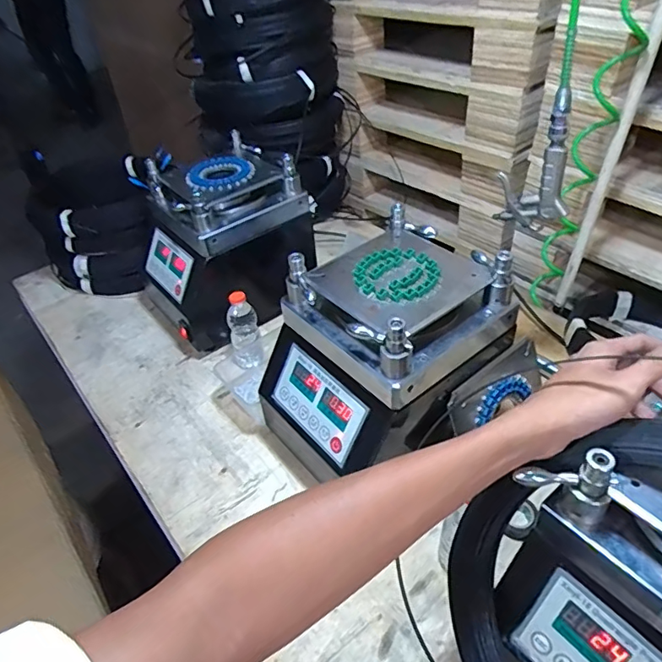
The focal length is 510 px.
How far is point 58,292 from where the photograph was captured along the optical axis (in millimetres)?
1144

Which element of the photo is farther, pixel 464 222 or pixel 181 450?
pixel 464 222

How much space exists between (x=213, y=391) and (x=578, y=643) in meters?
0.63

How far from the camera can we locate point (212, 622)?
0.29m

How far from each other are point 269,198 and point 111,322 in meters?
0.43

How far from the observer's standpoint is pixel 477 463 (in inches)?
14.40

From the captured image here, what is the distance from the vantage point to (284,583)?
0.31 meters

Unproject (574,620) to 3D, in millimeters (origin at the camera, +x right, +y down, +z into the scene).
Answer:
(203, 241, 423)

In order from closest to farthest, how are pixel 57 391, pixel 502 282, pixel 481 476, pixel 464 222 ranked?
1. pixel 481 476
2. pixel 502 282
3. pixel 464 222
4. pixel 57 391

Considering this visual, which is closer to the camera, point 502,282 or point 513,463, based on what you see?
point 513,463

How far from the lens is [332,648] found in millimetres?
564

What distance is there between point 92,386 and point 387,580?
2.032 feet

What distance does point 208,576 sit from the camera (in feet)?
0.99

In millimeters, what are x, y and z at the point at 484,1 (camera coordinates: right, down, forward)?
(273, -588, 903)

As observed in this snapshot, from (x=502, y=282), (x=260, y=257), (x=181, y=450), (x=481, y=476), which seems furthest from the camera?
(x=260, y=257)

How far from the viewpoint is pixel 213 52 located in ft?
3.64

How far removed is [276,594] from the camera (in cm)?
30.8

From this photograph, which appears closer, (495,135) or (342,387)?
(342,387)

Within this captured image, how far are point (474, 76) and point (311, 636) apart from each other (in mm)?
987

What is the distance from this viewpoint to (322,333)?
61.9 centimetres

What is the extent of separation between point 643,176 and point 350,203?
2.463ft

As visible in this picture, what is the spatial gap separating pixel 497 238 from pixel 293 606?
1.01 metres

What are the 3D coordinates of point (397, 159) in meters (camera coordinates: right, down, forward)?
(0.167, -0.432, 1.273)
